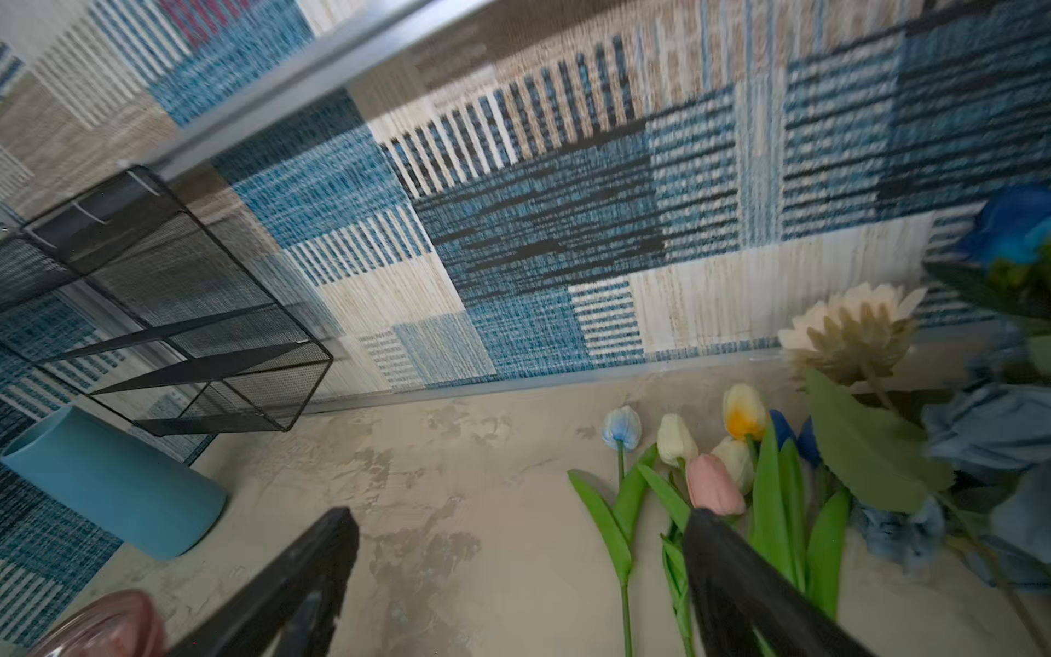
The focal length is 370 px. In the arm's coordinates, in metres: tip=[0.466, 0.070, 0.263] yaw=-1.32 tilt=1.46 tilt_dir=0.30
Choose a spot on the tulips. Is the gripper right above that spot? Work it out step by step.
Tulips: pixel (715, 488)
Going straight down, the gripper lands: below the image
Offset right in the image: about 0.083 m
Offset up in the image: about 0.115 m
Image right, in the arm's axes = (cos(yaw), sin(yaw)) = (cos(-1.32), sin(-1.32)) = (0.248, -0.969)
Image up, in the arm's axes = (-sin(yaw), cos(yaw)) = (0.969, 0.248)
Move = offset right * image right + offset up * image up = 0.083 * (0.248, -0.969) + 0.115 * (0.969, 0.248) = (0.132, -0.052) m
New position = tip + move = (0.466, 0.070) + (0.132, -0.052) = (0.598, 0.018) m
Distance to move = sqrt(0.132^2 + (-0.052)^2) = 0.142 m
Lined up (within 0.02 m)? 0.142 >= 0.02, so no
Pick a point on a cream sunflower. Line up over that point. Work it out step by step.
Cream sunflower: pixel (847, 335)
Going straight down, the gripper lands: below the image
Offset right in the image: about 0.207 m
Offset up in the image: about 0.174 m
Image right, in the arm's axes = (cos(yaw), sin(yaw)) = (cos(-1.32), sin(-1.32)) = (0.248, -0.969)
Image up, in the arm's axes = (-sin(yaw), cos(yaw)) = (0.969, 0.248)
Move = offset right * image right + offset up * image up = 0.207 * (0.248, -0.969) + 0.174 * (0.969, 0.248) = (0.220, -0.157) m
New position = tip + move = (0.466, 0.070) + (0.220, -0.157) = (0.686, -0.087) m
Distance to move = sqrt(0.220^2 + (-0.157)^2) = 0.270 m
Lined up before the move (within 0.02 m)? 0.270 >= 0.02, so no
